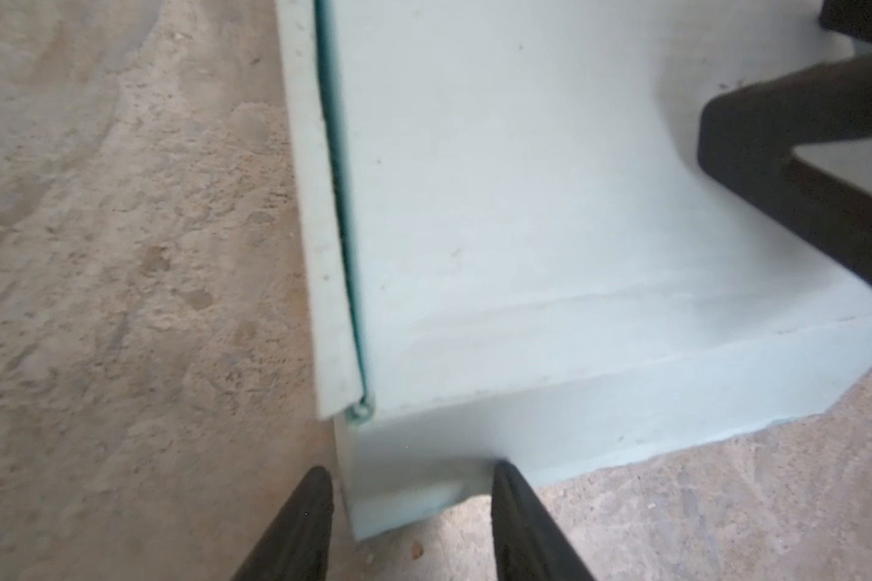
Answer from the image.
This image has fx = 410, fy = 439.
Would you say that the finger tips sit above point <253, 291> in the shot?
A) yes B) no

B

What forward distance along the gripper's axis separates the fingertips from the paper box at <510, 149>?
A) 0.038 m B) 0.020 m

B

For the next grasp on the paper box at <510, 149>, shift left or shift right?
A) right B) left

A

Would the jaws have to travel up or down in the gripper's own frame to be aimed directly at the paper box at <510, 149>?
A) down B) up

B

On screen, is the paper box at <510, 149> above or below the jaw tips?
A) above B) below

A

